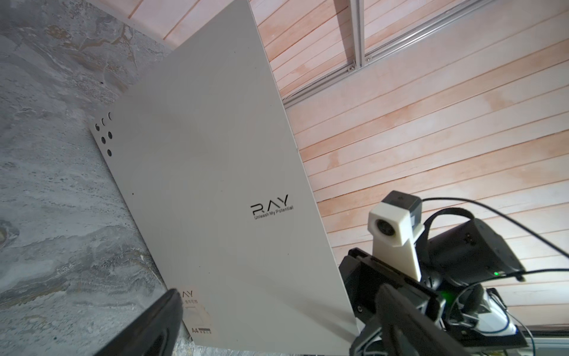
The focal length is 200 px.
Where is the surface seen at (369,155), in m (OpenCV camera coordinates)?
(0.373, -0.104, 0.815)

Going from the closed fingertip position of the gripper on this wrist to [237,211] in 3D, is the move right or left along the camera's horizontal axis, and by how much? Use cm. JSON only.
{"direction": "left", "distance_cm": 4.0}

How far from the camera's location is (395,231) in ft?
0.610

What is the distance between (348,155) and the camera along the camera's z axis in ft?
2.782

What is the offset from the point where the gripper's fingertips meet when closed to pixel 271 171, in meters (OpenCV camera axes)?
(-0.005, -0.060, 0.077)

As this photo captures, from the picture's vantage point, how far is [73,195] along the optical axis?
218 millimetres

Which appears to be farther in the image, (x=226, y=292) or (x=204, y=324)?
(x=204, y=324)

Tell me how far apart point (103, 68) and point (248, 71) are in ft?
0.891

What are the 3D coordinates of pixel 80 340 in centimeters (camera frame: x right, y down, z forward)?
(-19.5, 14.4, 19.3)

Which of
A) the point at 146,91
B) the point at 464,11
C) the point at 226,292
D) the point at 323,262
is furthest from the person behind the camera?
the point at 464,11

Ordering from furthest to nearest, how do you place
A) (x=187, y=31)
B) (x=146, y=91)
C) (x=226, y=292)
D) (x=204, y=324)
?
1. (x=187, y=31)
2. (x=204, y=324)
3. (x=226, y=292)
4. (x=146, y=91)

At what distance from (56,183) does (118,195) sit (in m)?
0.057

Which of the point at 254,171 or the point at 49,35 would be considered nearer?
the point at 254,171

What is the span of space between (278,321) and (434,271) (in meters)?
0.193

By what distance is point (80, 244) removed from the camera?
0.212 m

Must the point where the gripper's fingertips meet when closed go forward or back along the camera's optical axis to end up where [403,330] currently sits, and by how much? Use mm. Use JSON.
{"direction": "back", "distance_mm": 20}

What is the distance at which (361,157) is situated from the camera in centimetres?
82.8

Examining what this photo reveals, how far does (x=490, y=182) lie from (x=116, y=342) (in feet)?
3.234

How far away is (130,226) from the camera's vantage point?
0.259 meters

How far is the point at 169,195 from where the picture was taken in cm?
22.4

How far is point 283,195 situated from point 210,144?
82 millimetres

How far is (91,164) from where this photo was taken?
0.790 ft

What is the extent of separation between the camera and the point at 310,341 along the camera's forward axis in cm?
20.3

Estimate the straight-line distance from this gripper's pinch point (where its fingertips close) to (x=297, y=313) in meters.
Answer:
0.130

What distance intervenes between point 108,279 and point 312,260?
231mm

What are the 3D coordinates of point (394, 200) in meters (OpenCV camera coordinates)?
(0.114, 0.016, 0.196)

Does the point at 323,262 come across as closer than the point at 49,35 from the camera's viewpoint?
Yes
